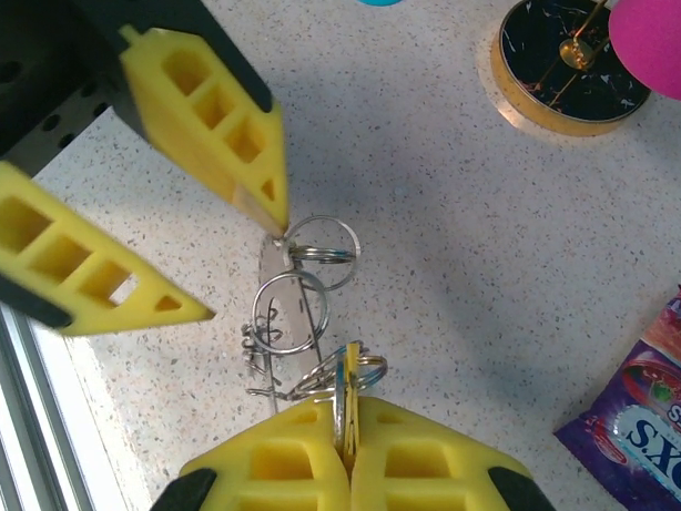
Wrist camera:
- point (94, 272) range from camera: 10.4 centimetres.
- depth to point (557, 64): 40.4 centimetres.
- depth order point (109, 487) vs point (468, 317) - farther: Point (468, 317).
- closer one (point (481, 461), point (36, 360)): Point (481, 461).
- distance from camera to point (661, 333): 32.8 centimetres.
